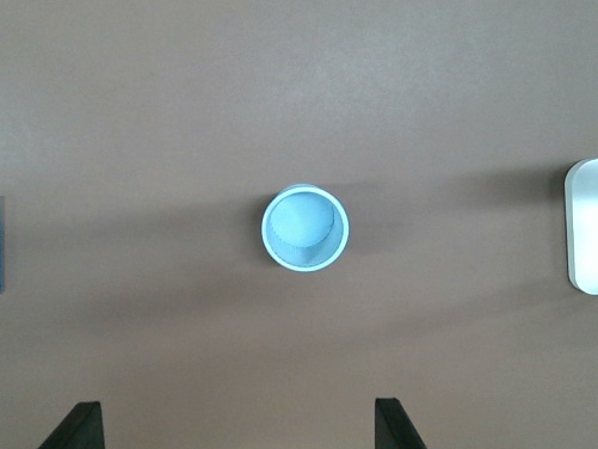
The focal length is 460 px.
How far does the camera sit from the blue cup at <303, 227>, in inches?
~22.7 in
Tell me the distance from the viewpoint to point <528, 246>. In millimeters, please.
~594 mm
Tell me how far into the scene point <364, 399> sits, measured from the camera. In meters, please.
~0.628 m
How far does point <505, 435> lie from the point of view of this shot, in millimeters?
~643 mm
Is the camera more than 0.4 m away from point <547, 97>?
yes
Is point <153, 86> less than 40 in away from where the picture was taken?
yes
